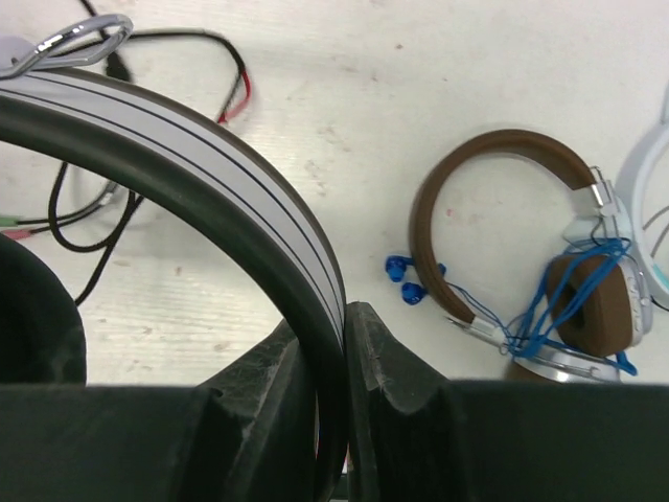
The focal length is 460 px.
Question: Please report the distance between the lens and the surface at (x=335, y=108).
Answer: 34.2 cm

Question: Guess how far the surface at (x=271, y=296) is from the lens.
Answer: 9.3 cm

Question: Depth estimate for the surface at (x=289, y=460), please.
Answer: 6.6 cm

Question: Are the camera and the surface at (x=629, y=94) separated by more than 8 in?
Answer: Yes

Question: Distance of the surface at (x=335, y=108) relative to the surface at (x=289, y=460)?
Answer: 30.9 cm

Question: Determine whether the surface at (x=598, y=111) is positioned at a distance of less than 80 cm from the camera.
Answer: Yes

